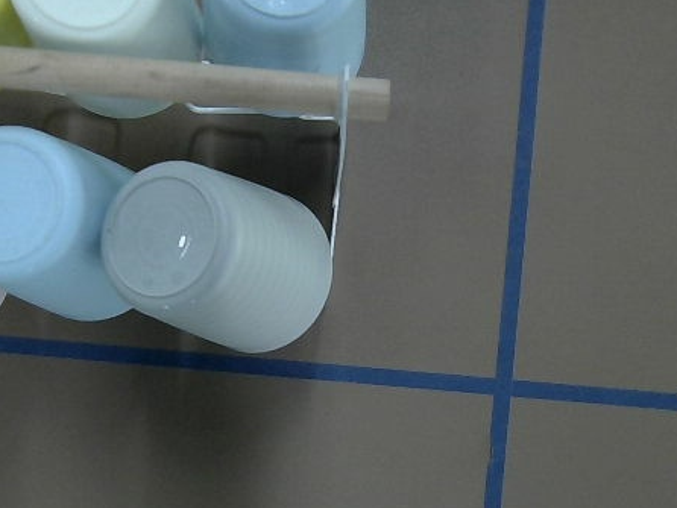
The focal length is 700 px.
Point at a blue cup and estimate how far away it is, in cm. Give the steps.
Pixel: (23, 197)
Opposite edges: (11, 293), (74, 146)
Size in pixels = sqrt((74 - 11)^2 + (293 - 146)^2) = 160 px
Real size: about 5.8 cm
Distance from the camera = focal length * real size / size in pixels = 700 * 5.8 / 160 = 25.4 cm
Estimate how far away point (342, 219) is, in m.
0.405
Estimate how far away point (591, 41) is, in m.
0.408
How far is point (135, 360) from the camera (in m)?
0.404
